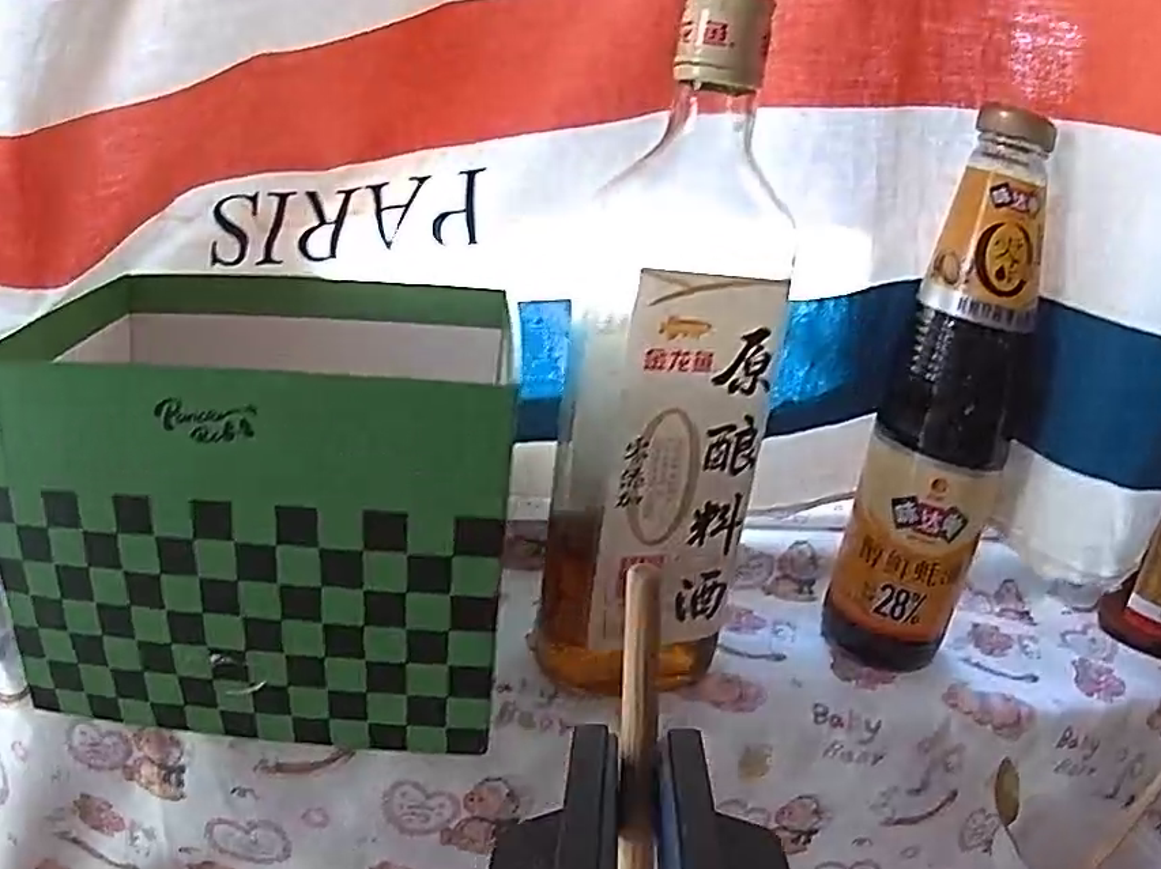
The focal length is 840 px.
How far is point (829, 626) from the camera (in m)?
0.374
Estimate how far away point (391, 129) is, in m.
0.296
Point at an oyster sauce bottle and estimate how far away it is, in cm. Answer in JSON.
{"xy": [956, 418], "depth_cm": 31.0}
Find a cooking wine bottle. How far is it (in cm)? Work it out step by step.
Location: (683, 390)
Opposite edges: (570, 326), (781, 353)
Size in the image = sqrt((781 - 570)^2 + (353 - 326)^2) = 213 px
Actual size ≈ 7.1 cm
Distance = focal length * actual size / size in the image = 840 * 7.1 / 213 = 28.0 cm
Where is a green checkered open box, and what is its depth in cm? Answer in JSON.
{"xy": [248, 513], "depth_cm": 22.3}
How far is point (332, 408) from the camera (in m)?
0.213
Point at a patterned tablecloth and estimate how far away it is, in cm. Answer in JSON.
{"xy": [85, 853], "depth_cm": 29.6}
